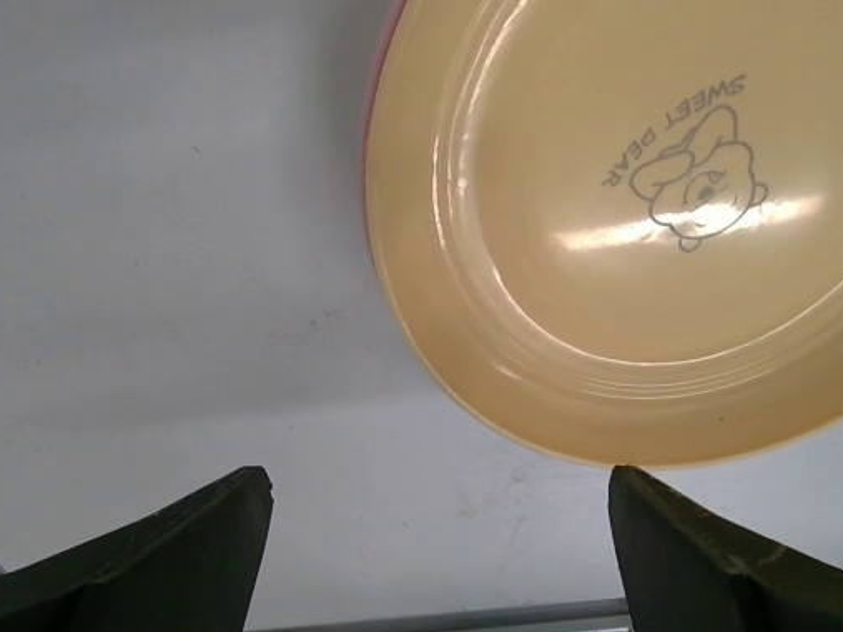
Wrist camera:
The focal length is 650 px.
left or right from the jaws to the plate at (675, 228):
right
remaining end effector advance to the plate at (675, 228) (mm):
97
